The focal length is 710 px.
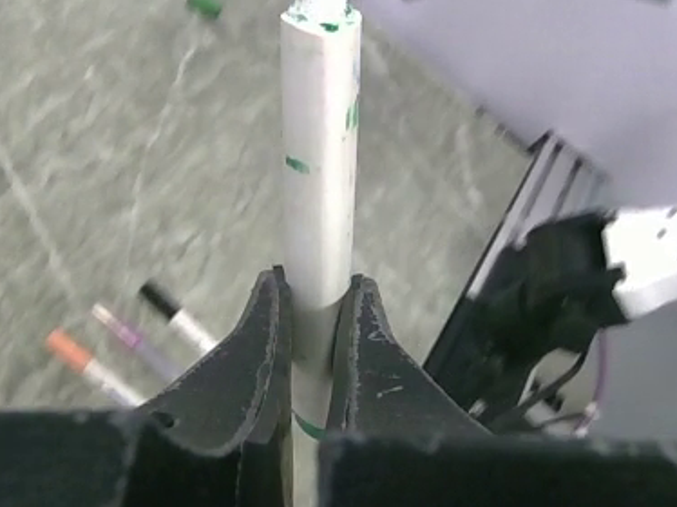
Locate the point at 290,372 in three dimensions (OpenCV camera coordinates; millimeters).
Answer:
(-6, 15, 93)

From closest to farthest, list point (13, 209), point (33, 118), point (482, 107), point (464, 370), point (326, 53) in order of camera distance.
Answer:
point (326, 53) < point (13, 209) < point (33, 118) < point (464, 370) < point (482, 107)

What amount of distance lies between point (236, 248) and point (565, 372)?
0.313m

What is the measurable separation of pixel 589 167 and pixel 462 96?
0.173 metres

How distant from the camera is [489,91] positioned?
2.626 ft

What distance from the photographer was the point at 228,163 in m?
0.583

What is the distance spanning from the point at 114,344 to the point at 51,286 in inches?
2.22

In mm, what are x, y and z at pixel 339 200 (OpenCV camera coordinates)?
(0, -9, 119)

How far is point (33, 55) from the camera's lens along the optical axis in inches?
21.61

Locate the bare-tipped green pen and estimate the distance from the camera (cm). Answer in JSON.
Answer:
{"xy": [319, 131], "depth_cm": 10.9}

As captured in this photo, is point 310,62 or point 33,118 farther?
point 33,118

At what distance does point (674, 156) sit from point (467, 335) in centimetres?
34.9

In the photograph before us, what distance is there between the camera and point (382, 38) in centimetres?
75.5

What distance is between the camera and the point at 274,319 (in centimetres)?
11.5

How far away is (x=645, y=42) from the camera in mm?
689

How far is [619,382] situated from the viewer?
2.169 feet

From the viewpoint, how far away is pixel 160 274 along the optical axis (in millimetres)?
511

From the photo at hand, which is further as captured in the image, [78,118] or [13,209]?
[78,118]
